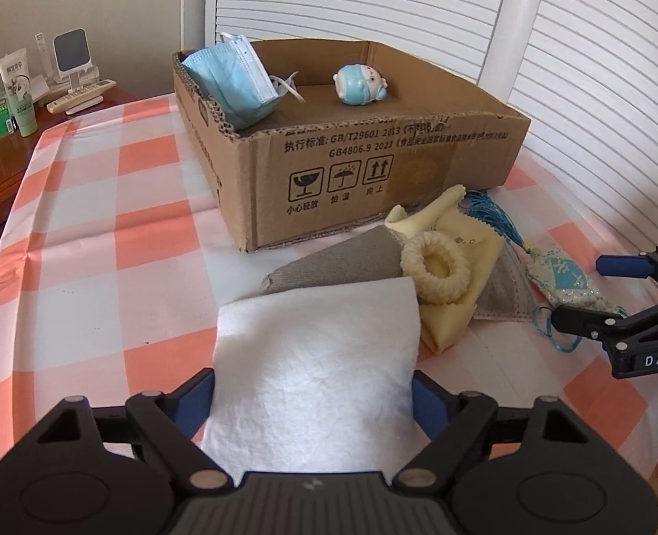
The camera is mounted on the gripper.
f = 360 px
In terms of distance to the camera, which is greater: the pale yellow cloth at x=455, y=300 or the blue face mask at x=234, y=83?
I think the blue face mask.
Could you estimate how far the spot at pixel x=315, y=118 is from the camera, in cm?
Looks like 32 cm.
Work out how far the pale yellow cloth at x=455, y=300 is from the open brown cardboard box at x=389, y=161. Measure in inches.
Roughly 4 in in a straight line.
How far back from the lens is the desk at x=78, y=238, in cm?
The camera is 20 cm from the desk at x=78, y=238.
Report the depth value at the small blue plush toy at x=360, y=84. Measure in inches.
Somewhere near 13 in.
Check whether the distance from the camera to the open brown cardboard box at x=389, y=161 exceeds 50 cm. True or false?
False.
